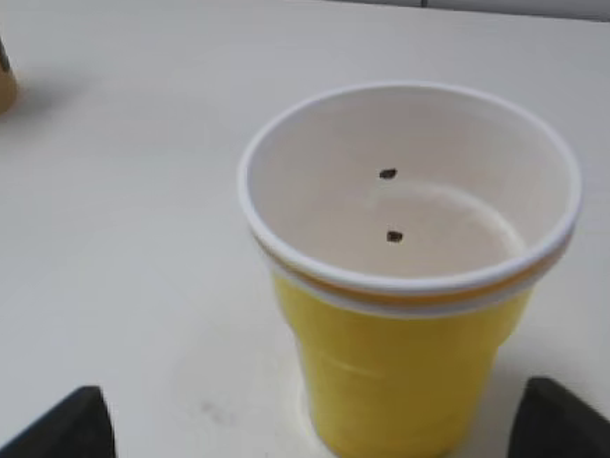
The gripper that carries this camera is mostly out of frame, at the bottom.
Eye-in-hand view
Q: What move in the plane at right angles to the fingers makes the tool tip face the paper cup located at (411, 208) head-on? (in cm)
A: 2.7 to the right; 1.9 up
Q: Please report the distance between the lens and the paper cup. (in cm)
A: 18.3
